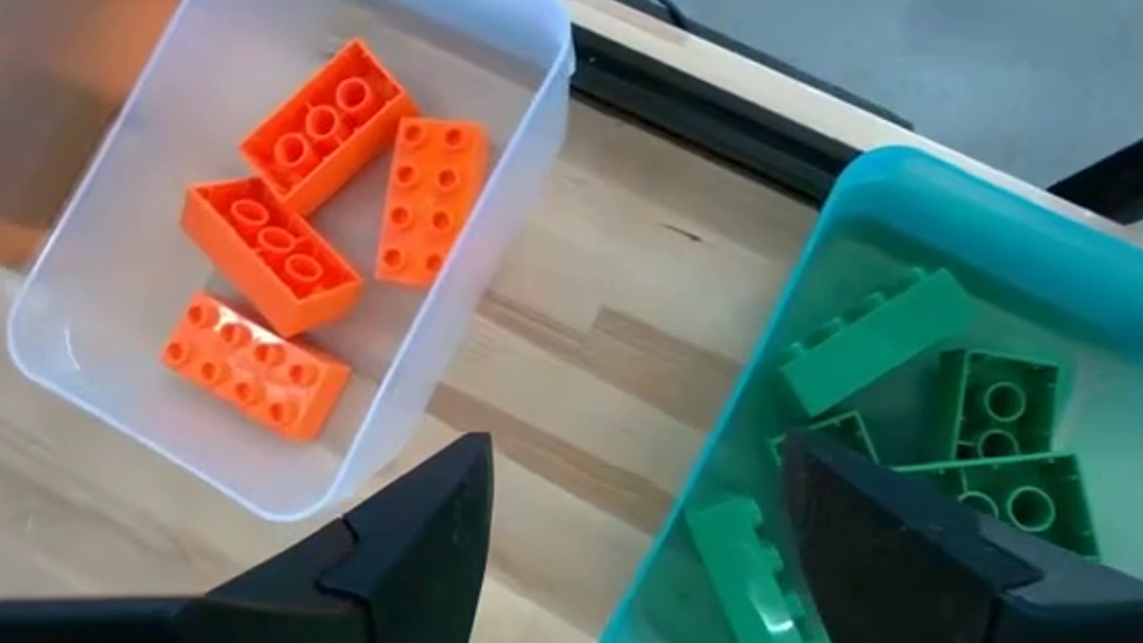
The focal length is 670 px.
Counting the green studded plastic brick @ (997, 389) and the orange-red block @ (275, 379), how many lie further right in the image than the orange-red block @ (275, 379): none or one?
=> One
To move the green block @ (910, 317) farther from the middle of the picture, which way would it have to go, left or right?
=> Right
True or false: from the camera, it is false that the orange-red block @ (275, 379) is left of the green studded plastic brick @ (997, 389)?
=> False
A puck slides from the green block @ (910, 317) horizontally toward the left border of the image. Will it go over the image's central vertical line?
=> Yes
